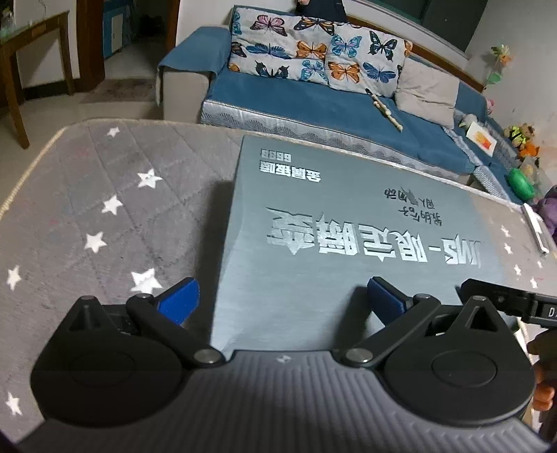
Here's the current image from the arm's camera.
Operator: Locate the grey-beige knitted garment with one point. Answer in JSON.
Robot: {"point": null}
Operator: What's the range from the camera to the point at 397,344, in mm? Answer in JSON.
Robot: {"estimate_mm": 65}
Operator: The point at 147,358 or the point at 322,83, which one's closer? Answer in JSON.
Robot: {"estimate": "point at 147,358"}
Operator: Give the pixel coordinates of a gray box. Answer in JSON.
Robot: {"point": [348, 244]}
